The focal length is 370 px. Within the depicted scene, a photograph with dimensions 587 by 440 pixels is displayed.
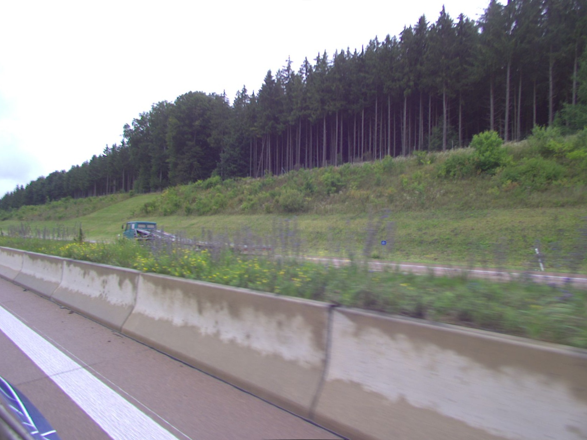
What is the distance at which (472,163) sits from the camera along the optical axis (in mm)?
35245

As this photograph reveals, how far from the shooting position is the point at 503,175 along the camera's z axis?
3098 cm

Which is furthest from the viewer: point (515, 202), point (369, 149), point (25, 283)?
point (369, 149)

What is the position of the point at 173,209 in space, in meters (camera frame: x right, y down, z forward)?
(-21.52, -1.89, 67.04)

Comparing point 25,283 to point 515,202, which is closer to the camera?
point 25,283

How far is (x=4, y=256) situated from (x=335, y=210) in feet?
102

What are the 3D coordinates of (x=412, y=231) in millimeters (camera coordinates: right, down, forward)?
(9632, 885, 29247)

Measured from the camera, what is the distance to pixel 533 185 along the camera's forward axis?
28.5 metres

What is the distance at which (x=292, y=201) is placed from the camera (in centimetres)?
4267

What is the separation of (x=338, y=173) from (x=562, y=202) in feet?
98.9

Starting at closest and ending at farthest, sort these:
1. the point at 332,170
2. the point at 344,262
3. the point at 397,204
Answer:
the point at 344,262 → the point at 397,204 → the point at 332,170

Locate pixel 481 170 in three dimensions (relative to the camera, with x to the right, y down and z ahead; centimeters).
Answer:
(1838, -470, 3497)

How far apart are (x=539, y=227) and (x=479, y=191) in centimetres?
840

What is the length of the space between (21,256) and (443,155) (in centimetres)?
4378

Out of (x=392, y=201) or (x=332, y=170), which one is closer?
(x=392, y=201)

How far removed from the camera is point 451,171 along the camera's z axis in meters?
37.7

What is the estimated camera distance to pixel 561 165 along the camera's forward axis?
91.8ft

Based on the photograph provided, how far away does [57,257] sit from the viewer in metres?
8.67

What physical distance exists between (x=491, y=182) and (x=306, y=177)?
23369 millimetres

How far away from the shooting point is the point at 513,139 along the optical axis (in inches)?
1881

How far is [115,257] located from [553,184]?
31958 millimetres

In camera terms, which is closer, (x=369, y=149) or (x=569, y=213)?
(x=569, y=213)

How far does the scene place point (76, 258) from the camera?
765 centimetres
